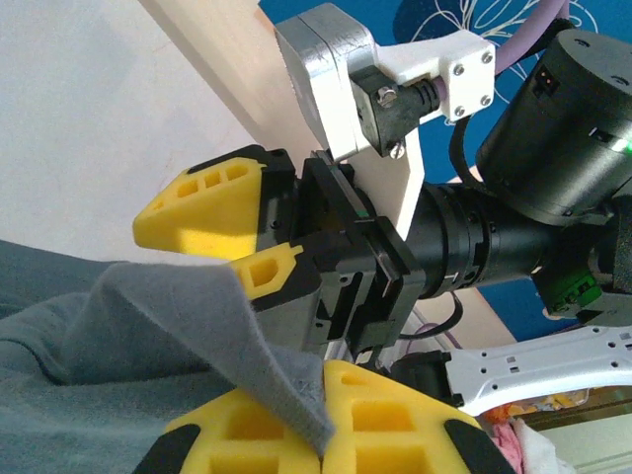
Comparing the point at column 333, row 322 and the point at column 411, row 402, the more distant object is the point at column 333, row 322.
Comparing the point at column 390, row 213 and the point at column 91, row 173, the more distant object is the point at column 91, row 173.
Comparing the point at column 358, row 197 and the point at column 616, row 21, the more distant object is the point at column 616, row 21.
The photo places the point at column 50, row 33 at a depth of 0.444 meters.
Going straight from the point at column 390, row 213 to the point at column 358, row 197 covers 0.018 meters.
